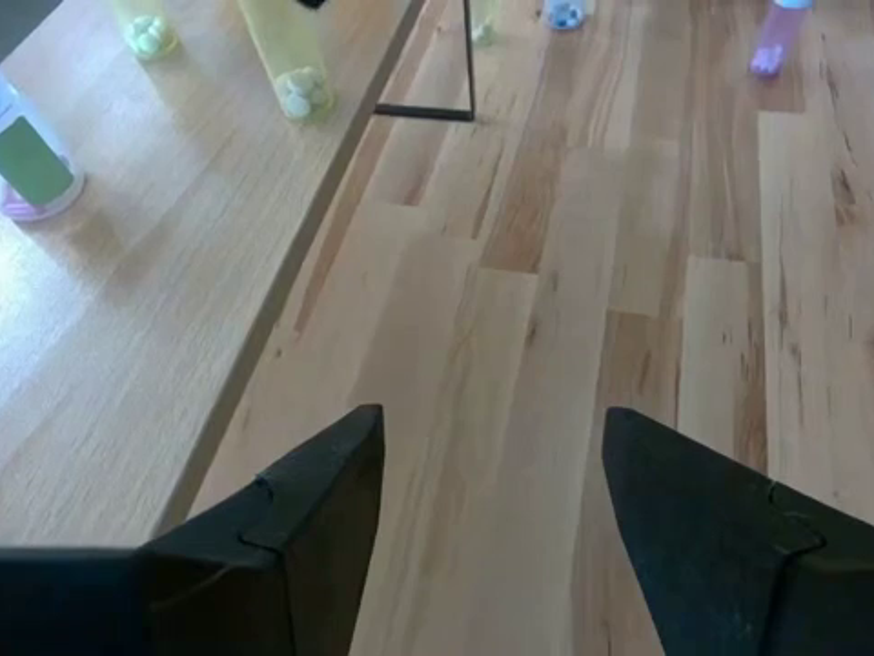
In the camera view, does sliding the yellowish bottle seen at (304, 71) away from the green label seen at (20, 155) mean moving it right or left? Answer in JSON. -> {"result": "right"}
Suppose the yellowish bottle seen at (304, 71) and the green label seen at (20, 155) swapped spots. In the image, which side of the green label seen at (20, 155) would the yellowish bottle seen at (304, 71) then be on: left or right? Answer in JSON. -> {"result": "left"}
